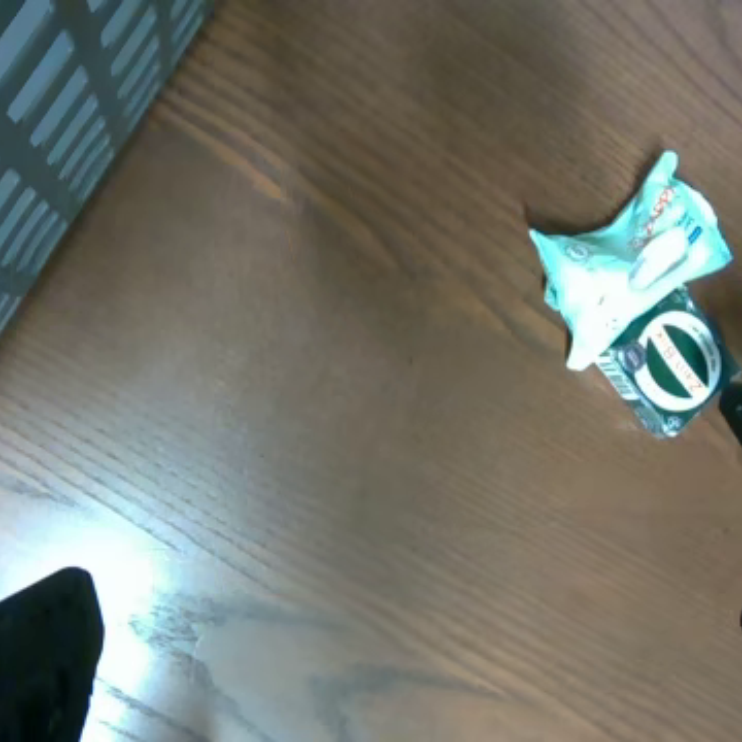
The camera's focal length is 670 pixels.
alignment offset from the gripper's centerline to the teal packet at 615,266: right 10.3 centimeters; down 3.2 centimeters
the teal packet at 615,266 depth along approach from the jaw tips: 26.8 centimeters
